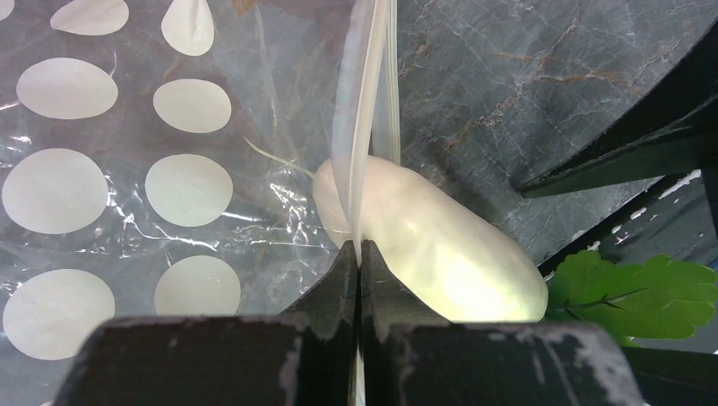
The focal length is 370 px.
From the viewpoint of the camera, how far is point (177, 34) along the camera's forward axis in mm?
175

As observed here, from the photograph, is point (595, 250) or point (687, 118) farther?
point (595, 250)

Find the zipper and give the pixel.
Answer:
(366, 101)

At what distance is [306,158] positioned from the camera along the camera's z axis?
191 mm

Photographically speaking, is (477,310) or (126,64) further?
(126,64)

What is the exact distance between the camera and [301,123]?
188mm

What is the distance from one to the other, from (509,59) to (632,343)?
157mm

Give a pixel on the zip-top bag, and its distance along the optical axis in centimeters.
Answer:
[169, 182], 18.5 centimeters

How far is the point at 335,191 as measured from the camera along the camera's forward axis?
6.37 inches

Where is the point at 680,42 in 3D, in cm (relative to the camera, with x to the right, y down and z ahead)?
(17.9, -9.2, 20.6)

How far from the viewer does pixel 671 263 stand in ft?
0.607

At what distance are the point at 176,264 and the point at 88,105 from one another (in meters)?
0.088

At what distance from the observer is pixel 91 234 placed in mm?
185

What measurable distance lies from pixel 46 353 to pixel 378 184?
7.78 inches

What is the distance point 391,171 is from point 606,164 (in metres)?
0.091

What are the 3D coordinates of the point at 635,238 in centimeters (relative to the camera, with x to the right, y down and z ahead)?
(16.5, 2.1, 22.1)

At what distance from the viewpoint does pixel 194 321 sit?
33 millimetres

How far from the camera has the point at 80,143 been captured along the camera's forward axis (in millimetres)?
177

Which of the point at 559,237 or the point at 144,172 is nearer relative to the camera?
the point at 144,172
